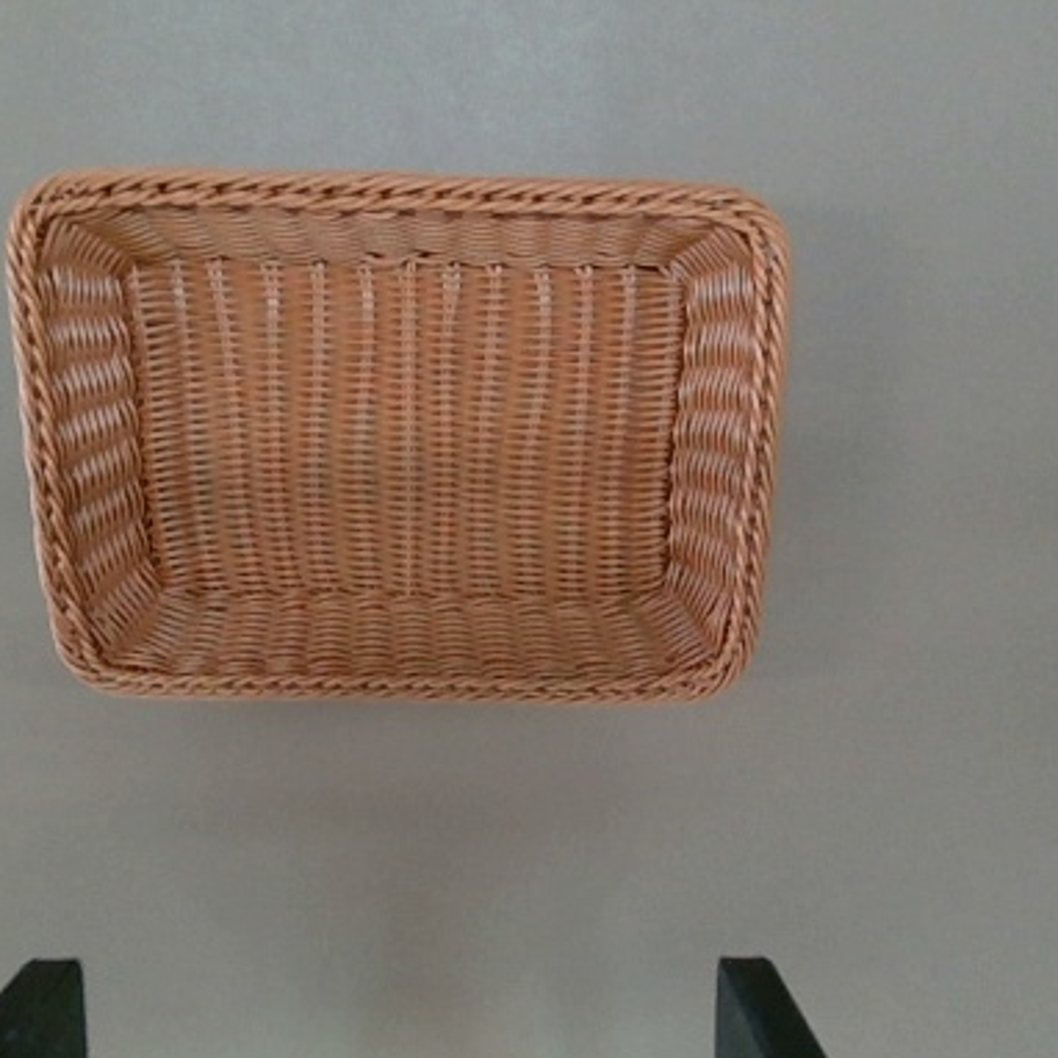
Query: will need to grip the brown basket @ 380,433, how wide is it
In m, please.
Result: ~0.24 metres
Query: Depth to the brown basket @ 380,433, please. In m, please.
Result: ~0.55 metres
